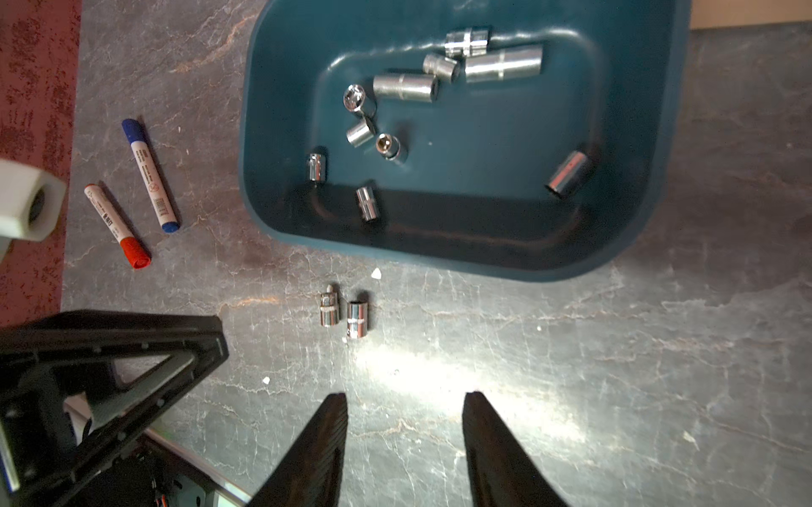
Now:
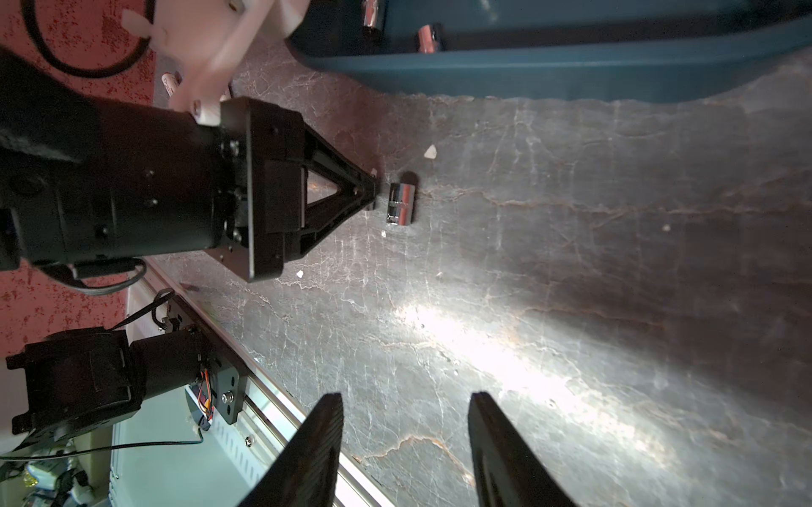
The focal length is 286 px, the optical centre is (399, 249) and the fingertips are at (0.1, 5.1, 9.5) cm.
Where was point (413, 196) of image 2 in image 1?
[366, 310]
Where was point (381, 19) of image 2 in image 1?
[323, 173]
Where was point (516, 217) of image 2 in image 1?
[446, 323]
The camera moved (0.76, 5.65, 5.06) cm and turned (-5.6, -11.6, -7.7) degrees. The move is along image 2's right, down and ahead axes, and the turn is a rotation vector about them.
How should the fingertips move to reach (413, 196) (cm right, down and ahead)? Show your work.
Match in image 1: (366, 310)
Lens distortion: small, but non-square pixels can throw off triangulation
Depth by eye ~ 19.5 cm
Right of the camera ~ 0.9 cm
Down from the camera ~ -3.3 cm
From the fingertips = (right, down, depth) - fingertips = (0.9, -3.3, 19.5) - (0.1, 5.1, 9.5) = (0.8, -8.4, 10.0) cm
Between the fingers? no
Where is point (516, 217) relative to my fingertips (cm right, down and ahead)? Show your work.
Match in image 1: (446, 323)
Lens distortion: small, but non-square pixels can throw off triangulation
Depth by eye ~ 16.0 cm
Right of the camera = (x - centre x) * depth / focal length = (516 - 399) * 16.0 / 286 = 6.5 cm
Down from the camera = (y - centre y) * depth / focal length = (217 - 249) * 16.0 / 286 = -1.8 cm
From the fingertips = (right, down, depth) - fingertips = (6.5, -1.8, 16.0) - (0.1, 5.1, 9.5) = (6.4, -6.9, 6.5) cm
Between the fingers? no
